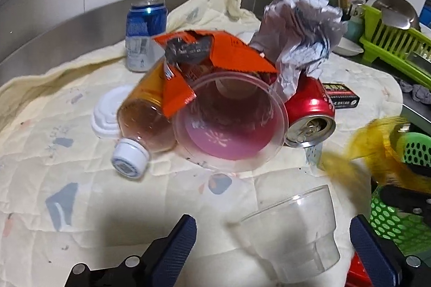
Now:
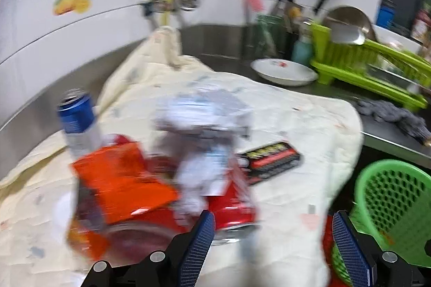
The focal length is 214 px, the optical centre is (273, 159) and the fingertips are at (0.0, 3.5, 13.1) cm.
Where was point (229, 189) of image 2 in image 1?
[314, 88]
